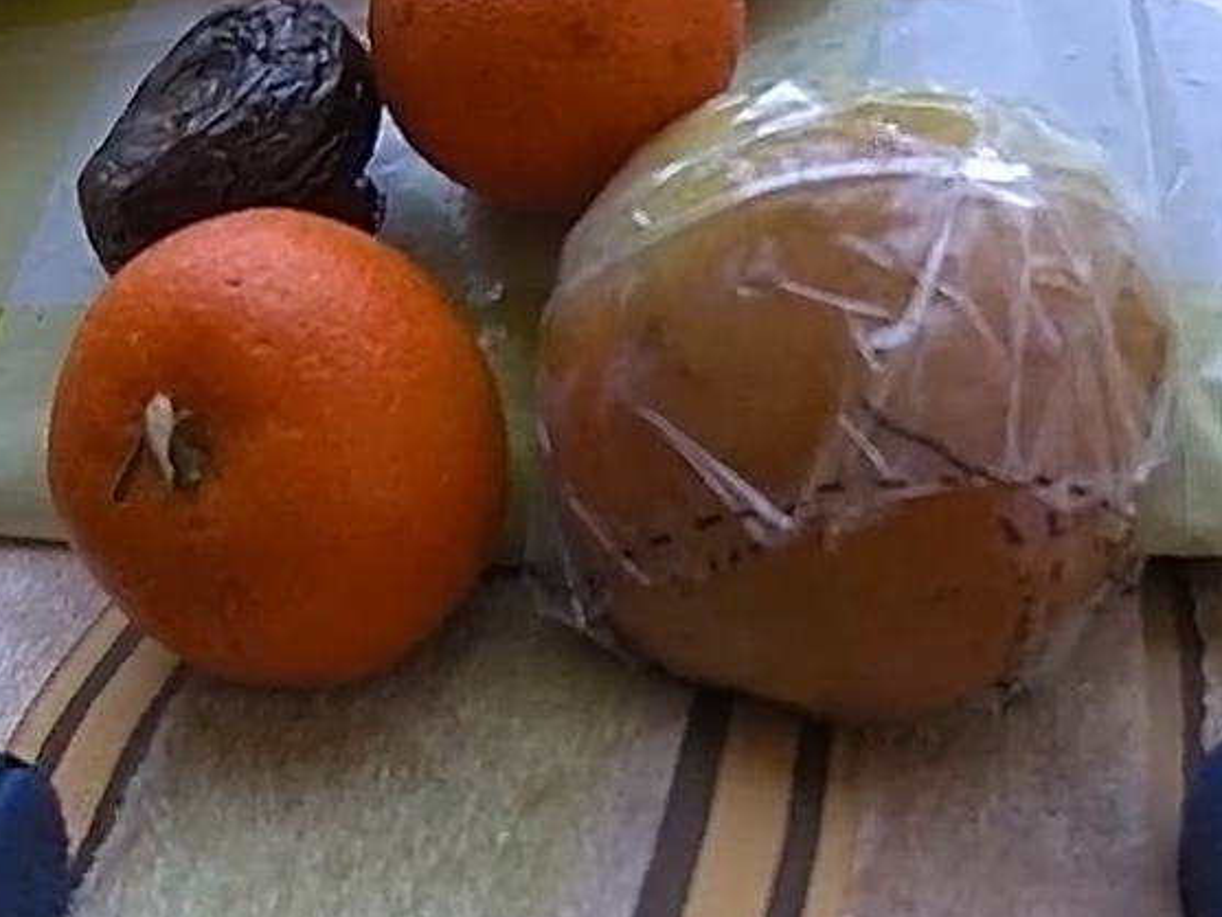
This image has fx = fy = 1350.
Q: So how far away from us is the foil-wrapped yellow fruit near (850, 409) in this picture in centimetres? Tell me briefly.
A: Roughly 10.5 cm from the viewpoint.
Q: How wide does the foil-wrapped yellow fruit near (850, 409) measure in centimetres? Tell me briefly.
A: Something like 5.5 cm.
